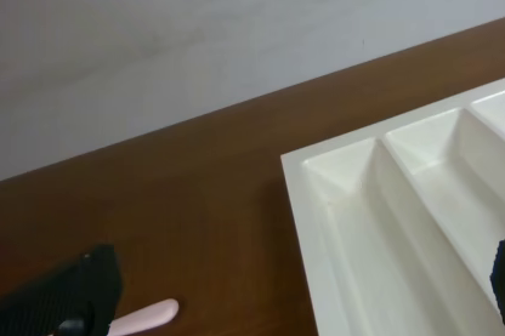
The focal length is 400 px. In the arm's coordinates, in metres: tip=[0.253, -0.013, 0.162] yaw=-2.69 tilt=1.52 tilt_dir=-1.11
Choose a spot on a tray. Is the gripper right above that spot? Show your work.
Tray: pixel (436, 159)
Where the gripper would land: below the image
Gap right in the image ≈ 0.080 m
Gap up in the image ≈ 0.245 m
Image right, in the arm's axes = (cos(yaw), sin(yaw)) = (cos(-2.69), sin(-2.69)) = (-0.900, -0.436)
Image up, in the arm's axes = (-sin(yaw), cos(yaw)) = (0.436, -0.900)
Move = gap right * image right + gap up * image up = 0.080 * (-0.900, -0.436) + 0.245 * (0.436, -0.900) = (0.035, -0.255) m
Target = tip + move = (0.253, -0.013) + (0.035, -0.255) = (0.288, -0.268) m
Distance to move = sqrt(0.035^2 + (-0.255)^2) = 0.257 m
Lined up (within 0.02 m)? 0.257 >= 0.02, so no
